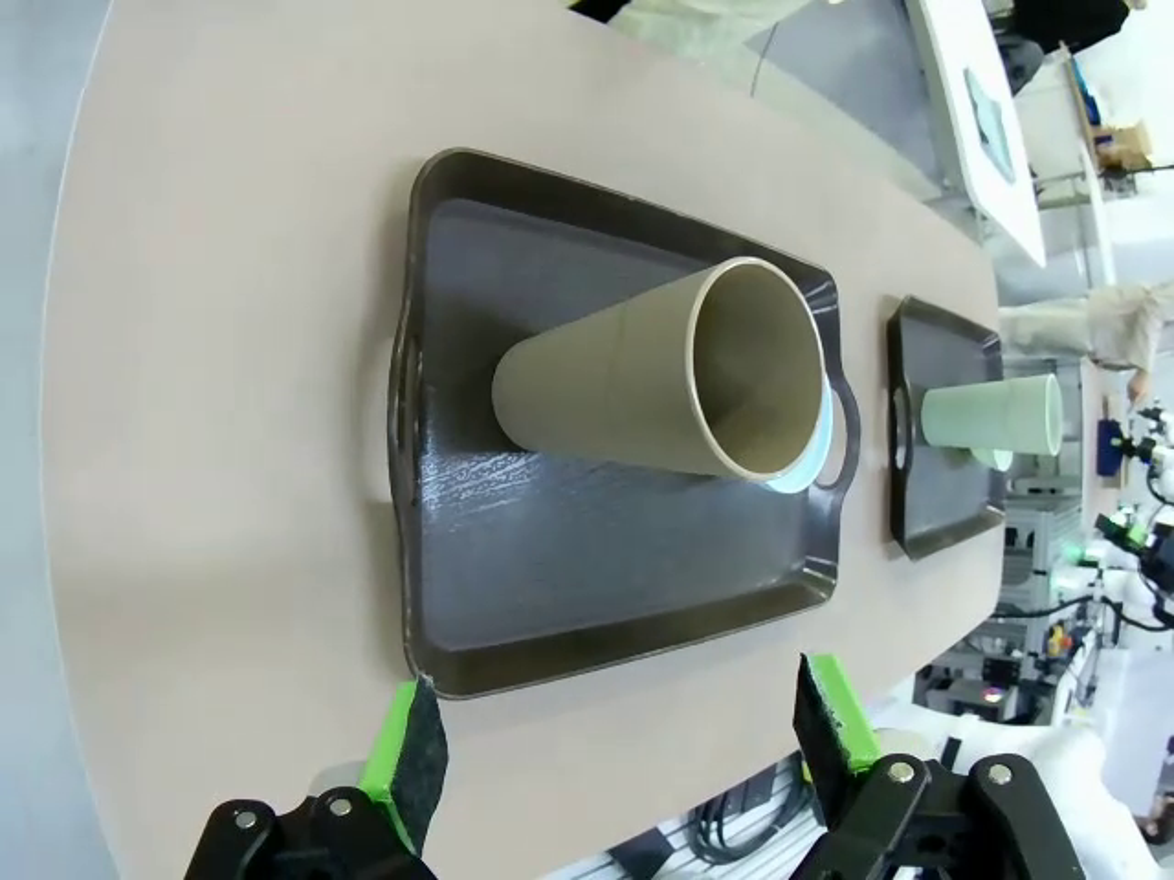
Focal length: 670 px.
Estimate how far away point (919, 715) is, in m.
0.900
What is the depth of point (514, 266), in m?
0.368
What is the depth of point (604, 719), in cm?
41.7
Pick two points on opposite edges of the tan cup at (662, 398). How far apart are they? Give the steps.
Actual span ≈ 7.7 cm
Edges: (652, 468), (682, 278)
Span in the image = √((682 - 652)² + (468 - 278)²) = 192 px
